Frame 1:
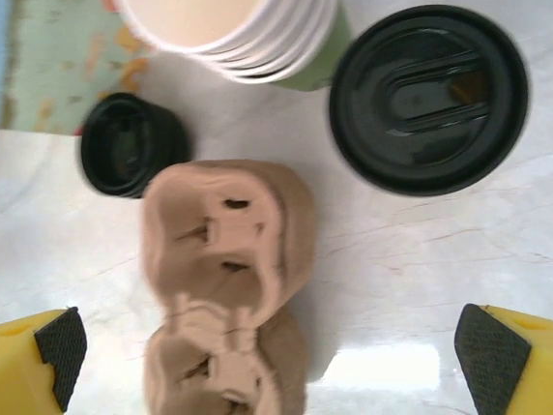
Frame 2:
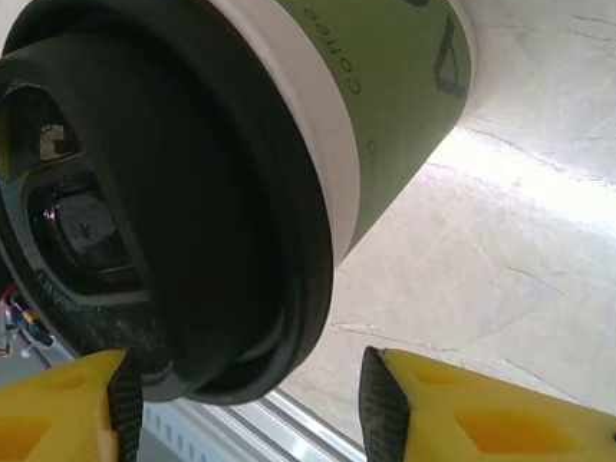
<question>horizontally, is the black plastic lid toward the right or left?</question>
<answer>left</answer>
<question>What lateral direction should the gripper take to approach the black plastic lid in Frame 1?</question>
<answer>right</answer>
